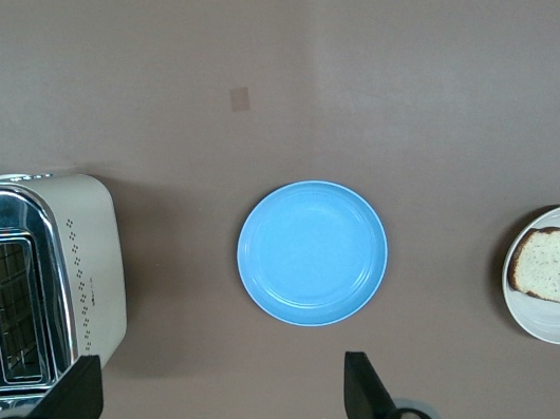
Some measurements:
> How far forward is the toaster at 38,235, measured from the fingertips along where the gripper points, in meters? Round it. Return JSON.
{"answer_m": 0.21}
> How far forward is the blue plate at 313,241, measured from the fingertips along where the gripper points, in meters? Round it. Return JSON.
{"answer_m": 0.39}
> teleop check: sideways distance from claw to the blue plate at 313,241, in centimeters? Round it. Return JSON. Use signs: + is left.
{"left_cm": -9}
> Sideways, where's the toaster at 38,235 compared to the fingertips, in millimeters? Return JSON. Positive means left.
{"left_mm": 187}
